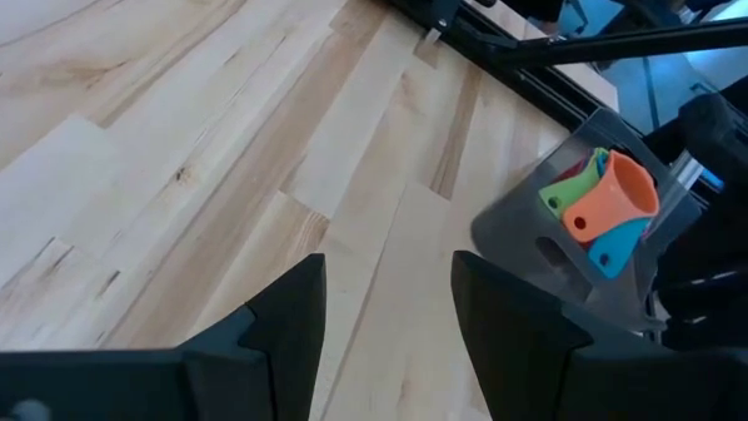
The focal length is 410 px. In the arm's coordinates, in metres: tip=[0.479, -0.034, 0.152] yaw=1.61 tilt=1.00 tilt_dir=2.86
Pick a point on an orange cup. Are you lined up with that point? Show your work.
Orange cup: at (609, 196)
Going straight down, the gripper lands at: (250, 369)
Gap right in the image ≈ 0.236 m
Gap up in the image ≈ 0.127 m
Image right, in the arm's axes = (cos(yaw), sin(yaw)) = (cos(1.61), sin(1.61)) = (-0.039, 0.999)
Image up, in the arm's axes = (-sin(yaw), cos(yaw)) = (-0.999, -0.039)
Move = gap right × image right + gap up × image up = 0.236 × (-0.039, 0.999) + 0.127 × (-0.999, -0.039) = (-0.136, 0.231) m
New position = tip + move = (0.479, -0.034) + (-0.136, 0.231) = (0.343, 0.197) m
Distance to move = √((-0.136)² + 0.231²) = 0.268 m
Lined up (within 0.02 m)? 0.268 ≥ 0.02, so no
